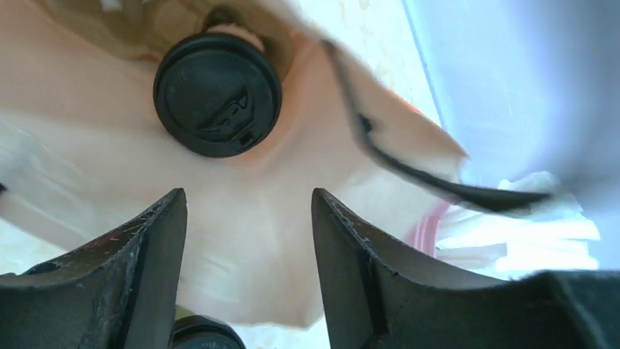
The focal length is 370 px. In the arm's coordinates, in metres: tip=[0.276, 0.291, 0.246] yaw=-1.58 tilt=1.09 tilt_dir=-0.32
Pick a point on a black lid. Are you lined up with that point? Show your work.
Black lid: pixel (217, 90)
Going straight down, the gripper lands at: (131, 194)
Error right in the image ≈ 0.024 m
Error up in the image ≈ 0.067 m
Image right, in the arm's axes = (cos(yaw), sin(yaw)) = (cos(-1.58), sin(-1.58)) = (-0.009, -1.000)
Image up, in the arm's axes = (-sin(yaw), cos(yaw)) = (1.000, -0.009)
Move = error right · image right + error up · image up = 0.024 · (-0.009, -1.000) + 0.067 · (1.000, -0.009) = (0.067, -0.025) m
Target = tip + move = (0.276, 0.291) + (0.067, -0.025) = (0.343, 0.266) m
Length of the move = √(0.067² + (-0.025)²) = 0.072 m
Lined up (within 0.02 m)? 0.072 ≥ 0.02, so no
